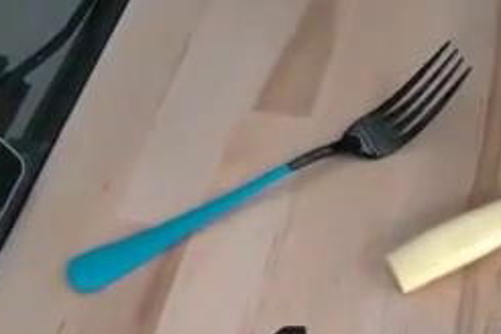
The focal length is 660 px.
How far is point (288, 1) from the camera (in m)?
0.37
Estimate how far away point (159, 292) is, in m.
0.29
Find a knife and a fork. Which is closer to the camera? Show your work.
Knife: pixel (487, 227), depth ≈ 26.6 cm
Fork: pixel (383, 131), depth ≈ 31.0 cm
Compare the depths: 26.6 < 31.0
Answer: knife
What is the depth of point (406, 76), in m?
0.33
